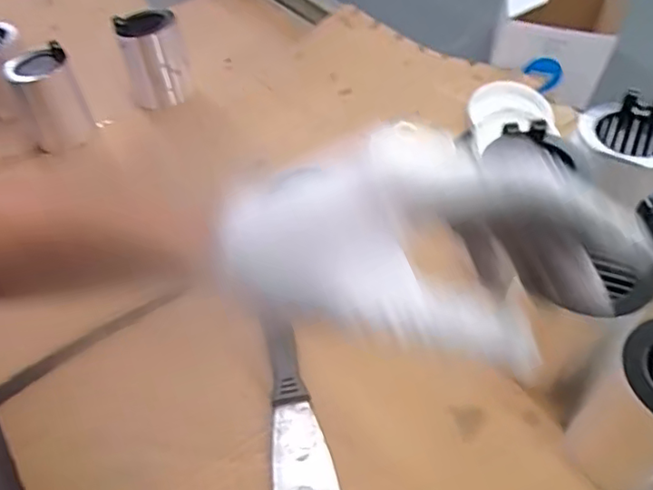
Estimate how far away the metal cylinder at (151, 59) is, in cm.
83.4
